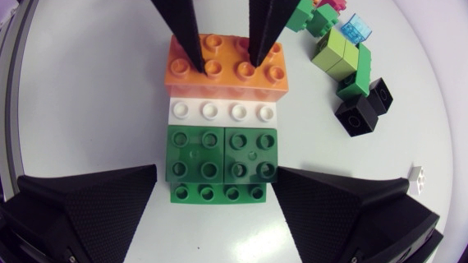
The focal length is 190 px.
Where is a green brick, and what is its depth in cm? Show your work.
Position in the image: (251, 143)
Endpoints: (250, 128), (250, 182)
Size in pixels = 182 - 128 = 54 px
Physical size ≈ 3.0 cm
Distance from the camera = focal length * physical size / size in pixels = 190 * 3.0 / 54 = 10.6 cm
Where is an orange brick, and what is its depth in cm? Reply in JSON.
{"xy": [236, 81], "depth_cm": 8.9}
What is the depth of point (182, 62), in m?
0.086
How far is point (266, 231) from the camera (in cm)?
12.7
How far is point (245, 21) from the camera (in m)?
0.167
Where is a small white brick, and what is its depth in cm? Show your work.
Position in the image: (193, 111)
Endpoints: (169, 110), (276, 115)
Size in pixels = sqrt((276 - 169)^2 + (115 - 110)^2) = 107 px
Physical size ≈ 6.0 cm
Distance from the camera = focal length * physical size / size in pixels = 190 * 6.0 / 107 = 10.7 cm
